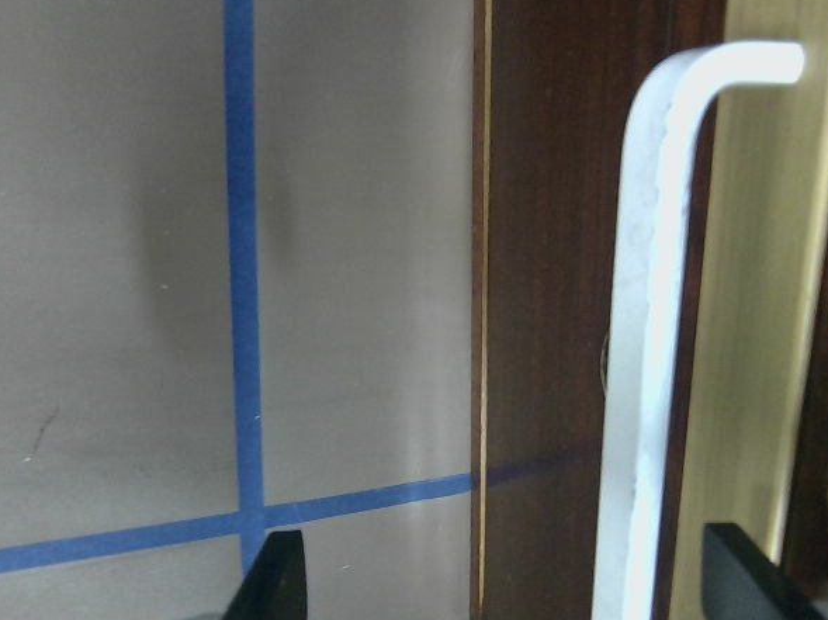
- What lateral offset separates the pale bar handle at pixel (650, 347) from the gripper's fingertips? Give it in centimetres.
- 2.9 cm to the right
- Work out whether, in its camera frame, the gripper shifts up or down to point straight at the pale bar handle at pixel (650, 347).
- up
